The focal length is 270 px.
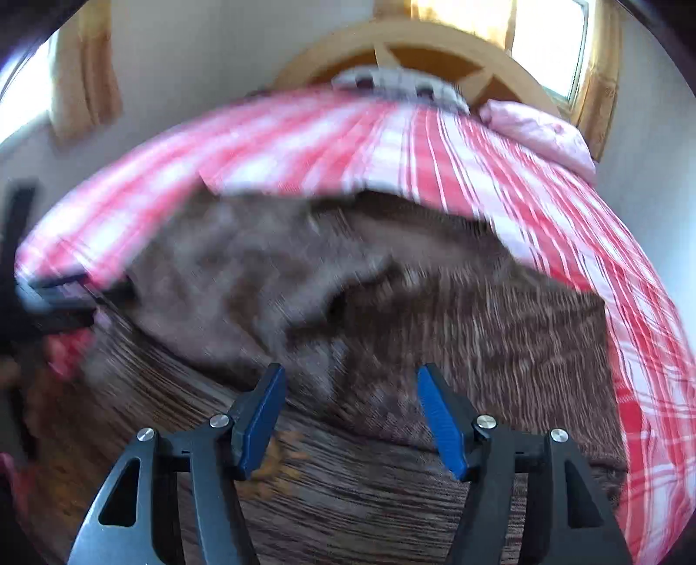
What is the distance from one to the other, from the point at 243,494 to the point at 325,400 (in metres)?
0.070

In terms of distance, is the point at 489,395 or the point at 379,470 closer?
the point at 379,470

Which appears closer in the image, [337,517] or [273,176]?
[337,517]

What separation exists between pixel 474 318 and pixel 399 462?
114mm

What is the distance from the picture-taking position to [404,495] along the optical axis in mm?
107

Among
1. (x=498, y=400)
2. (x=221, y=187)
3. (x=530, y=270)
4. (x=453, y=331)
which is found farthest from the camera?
(x=221, y=187)

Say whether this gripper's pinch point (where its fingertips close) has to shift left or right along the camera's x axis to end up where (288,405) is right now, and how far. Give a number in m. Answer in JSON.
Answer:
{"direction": "left", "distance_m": 0.036}

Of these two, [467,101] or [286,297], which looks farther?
[467,101]

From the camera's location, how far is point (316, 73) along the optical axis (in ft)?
3.818

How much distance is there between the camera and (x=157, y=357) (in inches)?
5.42

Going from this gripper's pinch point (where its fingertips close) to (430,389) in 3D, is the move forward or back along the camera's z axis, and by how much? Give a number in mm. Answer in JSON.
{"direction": "back", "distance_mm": 33}

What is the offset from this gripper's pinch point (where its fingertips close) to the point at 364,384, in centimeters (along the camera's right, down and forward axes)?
(0.6, 1.2, 1.4)

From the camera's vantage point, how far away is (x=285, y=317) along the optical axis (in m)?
0.171

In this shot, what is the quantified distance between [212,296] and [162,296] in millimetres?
43

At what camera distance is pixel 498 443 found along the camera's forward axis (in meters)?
0.060

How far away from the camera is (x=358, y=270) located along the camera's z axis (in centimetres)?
20.5

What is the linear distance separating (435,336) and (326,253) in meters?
0.107

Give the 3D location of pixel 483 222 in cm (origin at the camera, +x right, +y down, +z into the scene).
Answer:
(13.0, -7.6, 23.5)

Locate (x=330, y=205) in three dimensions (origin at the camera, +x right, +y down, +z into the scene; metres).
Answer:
(-0.021, -0.088, 0.240)

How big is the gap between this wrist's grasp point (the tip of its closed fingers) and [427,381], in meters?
0.040

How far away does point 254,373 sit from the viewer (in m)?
0.141

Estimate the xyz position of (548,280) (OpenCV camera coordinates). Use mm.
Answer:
(201, -18, 218)

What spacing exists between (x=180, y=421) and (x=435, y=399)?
0.135 meters

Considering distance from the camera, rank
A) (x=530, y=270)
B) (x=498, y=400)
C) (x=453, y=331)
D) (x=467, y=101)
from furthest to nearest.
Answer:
(x=467, y=101) > (x=530, y=270) > (x=453, y=331) > (x=498, y=400)

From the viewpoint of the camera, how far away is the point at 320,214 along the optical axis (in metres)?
0.238

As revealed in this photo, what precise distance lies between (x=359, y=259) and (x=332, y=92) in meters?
1.194

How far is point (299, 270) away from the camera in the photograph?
0.198 metres
